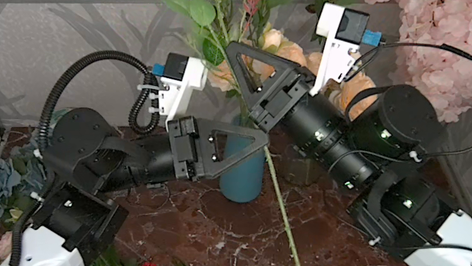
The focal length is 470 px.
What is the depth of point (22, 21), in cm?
102.8
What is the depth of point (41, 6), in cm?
100.8
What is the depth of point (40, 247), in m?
0.482
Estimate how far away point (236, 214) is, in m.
1.060
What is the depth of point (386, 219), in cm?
45.8
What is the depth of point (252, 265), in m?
0.980
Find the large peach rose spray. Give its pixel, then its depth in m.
(273, 40), 0.562 m
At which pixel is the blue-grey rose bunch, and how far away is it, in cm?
(23, 172), 103.9 cm
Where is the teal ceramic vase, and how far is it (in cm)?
(242, 182), 99.1 cm
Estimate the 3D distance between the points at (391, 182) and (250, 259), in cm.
58.5
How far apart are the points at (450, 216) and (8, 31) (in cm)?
96.6
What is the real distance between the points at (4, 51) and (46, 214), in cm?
72.4
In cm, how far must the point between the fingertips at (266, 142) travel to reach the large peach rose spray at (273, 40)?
13.3
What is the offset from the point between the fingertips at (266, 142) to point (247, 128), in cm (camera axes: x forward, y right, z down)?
-1.0, -2.2, -1.5
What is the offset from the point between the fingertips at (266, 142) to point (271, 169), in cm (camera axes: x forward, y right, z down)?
0.3, 0.6, 3.0
